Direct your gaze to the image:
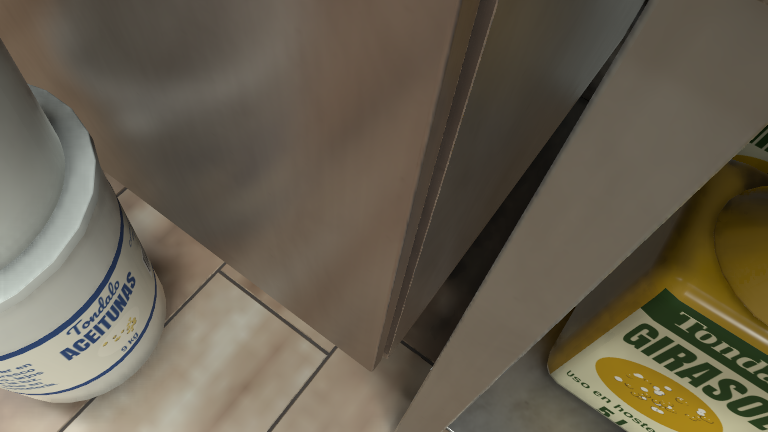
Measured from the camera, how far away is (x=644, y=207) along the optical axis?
0.596 ft

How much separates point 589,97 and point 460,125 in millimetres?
837

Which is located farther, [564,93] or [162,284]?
[162,284]

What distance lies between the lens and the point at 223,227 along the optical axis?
1.822 ft

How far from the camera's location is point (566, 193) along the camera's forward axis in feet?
0.65

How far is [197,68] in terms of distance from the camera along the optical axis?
1.110 feet

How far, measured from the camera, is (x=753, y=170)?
40.6 centimetres

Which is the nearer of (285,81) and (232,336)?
(285,81)

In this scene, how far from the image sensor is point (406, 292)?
45.0cm

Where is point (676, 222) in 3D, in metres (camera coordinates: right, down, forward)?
(0.205, 0.005, 0.401)

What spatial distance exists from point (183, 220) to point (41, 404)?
1.035 ft

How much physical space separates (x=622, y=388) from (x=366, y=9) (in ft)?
1.33

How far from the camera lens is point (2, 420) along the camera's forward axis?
2.295 feet

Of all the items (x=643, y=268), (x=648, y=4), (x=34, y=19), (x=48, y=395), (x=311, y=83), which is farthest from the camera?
(x=48, y=395)

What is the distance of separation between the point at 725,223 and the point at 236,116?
1.053 feet

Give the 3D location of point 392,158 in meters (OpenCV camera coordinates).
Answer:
(0.004, -0.028, 0.278)

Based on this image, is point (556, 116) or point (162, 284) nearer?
point (556, 116)

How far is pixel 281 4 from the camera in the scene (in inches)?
9.60

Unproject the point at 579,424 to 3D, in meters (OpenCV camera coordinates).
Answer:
(0.189, 0.202, 0.555)

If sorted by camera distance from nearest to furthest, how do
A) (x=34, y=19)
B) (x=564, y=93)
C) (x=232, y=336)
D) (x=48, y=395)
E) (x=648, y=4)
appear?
(x=648, y=4)
(x=34, y=19)
(x=564, y=93)
(x=48, y=395)
(x=232, y=336)

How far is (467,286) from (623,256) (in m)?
0.64

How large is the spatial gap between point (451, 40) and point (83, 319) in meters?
0.50

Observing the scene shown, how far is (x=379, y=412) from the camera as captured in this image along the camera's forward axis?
2.422 ft
